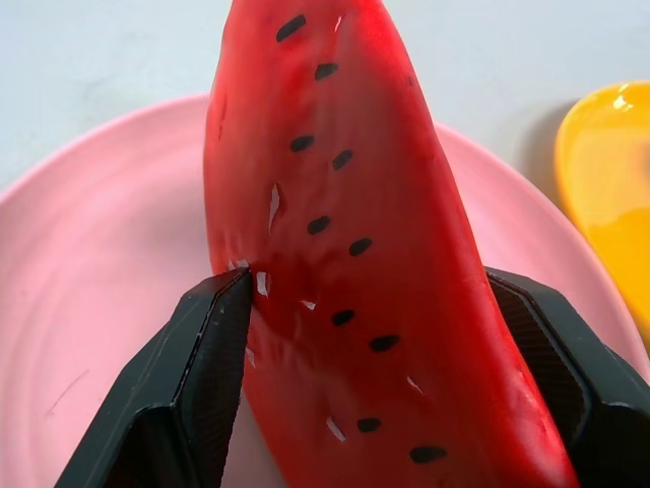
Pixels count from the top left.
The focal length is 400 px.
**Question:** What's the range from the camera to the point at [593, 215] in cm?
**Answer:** 18.1 centimeters

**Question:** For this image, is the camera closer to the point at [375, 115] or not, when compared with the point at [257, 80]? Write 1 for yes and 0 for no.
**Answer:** 1

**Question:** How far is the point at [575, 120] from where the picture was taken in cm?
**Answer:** 20.5 centimeters

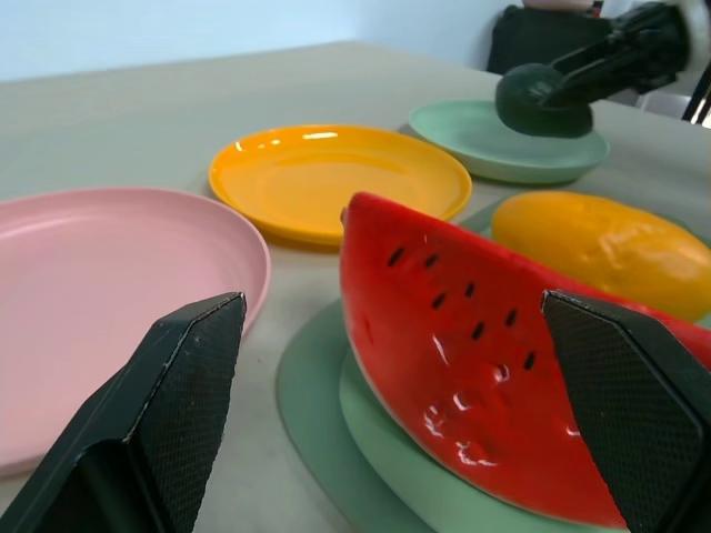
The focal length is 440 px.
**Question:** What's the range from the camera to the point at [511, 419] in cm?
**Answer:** 13.6 centimeters

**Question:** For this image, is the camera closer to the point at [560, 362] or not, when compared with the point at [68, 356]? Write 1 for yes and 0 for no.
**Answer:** 1

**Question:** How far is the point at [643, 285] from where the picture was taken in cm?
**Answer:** 19.0 centimeters

